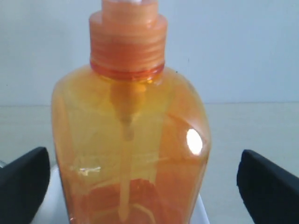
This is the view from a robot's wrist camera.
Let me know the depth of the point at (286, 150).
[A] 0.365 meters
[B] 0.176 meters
[A]
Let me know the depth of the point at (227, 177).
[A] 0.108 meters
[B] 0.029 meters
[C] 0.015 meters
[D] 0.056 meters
[A]
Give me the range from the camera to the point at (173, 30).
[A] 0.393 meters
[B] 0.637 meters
[A]
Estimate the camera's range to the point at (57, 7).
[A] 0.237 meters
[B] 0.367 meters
[B]
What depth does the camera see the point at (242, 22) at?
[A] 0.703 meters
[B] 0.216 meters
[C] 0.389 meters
[C]
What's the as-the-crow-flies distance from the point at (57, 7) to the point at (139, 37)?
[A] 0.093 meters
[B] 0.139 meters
[B]
